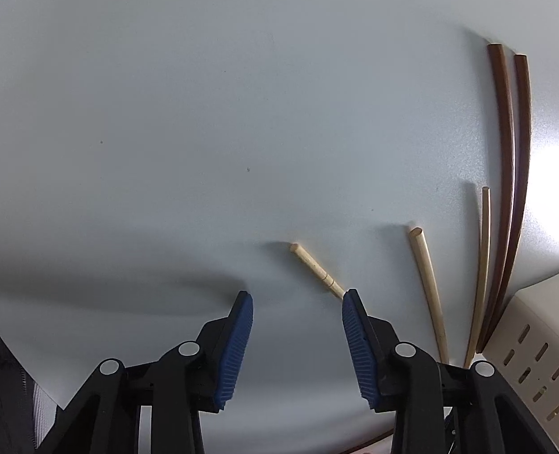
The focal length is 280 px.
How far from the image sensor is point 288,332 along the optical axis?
0.462ft

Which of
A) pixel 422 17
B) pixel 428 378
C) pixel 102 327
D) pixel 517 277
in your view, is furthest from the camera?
pixel 517 277

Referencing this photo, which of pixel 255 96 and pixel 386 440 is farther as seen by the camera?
pixel 386 440

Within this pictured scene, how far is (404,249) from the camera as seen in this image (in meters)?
0.13

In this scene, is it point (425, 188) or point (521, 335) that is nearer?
point (425, 188)

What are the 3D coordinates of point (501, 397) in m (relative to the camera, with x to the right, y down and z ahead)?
(0.059, 0.046, 0.044)

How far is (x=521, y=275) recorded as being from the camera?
0.522 ft

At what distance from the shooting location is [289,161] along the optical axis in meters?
0.11

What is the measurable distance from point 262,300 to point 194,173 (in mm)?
67

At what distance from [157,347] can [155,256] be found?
6.1 centimetres

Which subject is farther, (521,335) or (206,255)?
(521,335)

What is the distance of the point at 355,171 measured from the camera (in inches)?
4.39

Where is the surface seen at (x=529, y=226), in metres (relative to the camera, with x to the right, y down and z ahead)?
(0.186, -0.001, 0.143)

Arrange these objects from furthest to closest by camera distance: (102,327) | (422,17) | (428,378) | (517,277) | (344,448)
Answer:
(344,448), (517,277), (102,327), (422,17), (428,378)

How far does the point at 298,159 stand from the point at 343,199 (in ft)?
0.09

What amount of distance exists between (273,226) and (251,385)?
0.11 m

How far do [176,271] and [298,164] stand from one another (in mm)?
71

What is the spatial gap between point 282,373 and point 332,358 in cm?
3.3

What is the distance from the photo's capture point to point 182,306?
12.6cm

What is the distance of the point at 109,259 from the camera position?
11.1 centimetres

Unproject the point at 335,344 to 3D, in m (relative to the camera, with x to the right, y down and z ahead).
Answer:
(0.033, 0.070, 0.151)

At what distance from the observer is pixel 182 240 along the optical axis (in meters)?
0.11

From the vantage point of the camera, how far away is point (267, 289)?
0.420 ft
